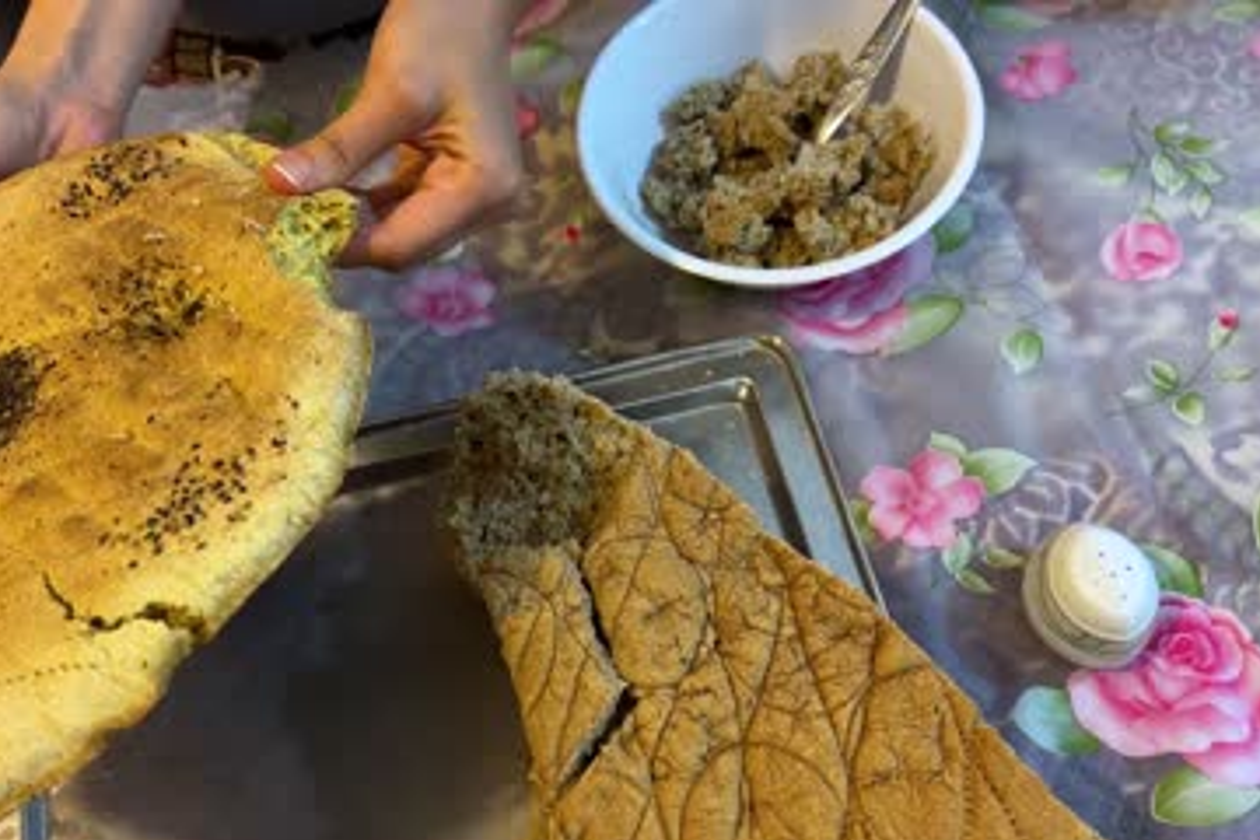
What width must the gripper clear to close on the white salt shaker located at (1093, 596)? about 0.046 metres
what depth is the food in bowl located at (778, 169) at about 0.816 metres
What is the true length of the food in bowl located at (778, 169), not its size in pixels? about 0.112 metres
